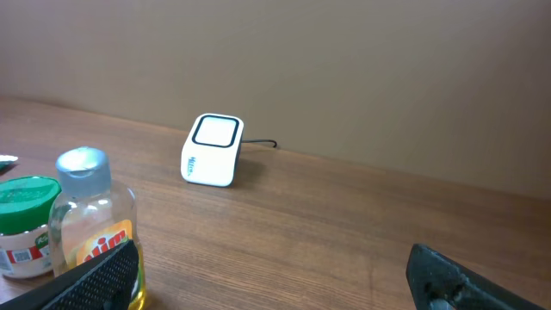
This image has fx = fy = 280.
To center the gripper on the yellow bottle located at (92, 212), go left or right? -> Left.
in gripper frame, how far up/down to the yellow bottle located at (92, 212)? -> Down 4.8 cm.
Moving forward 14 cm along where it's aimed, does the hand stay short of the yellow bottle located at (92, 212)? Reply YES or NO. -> NO.
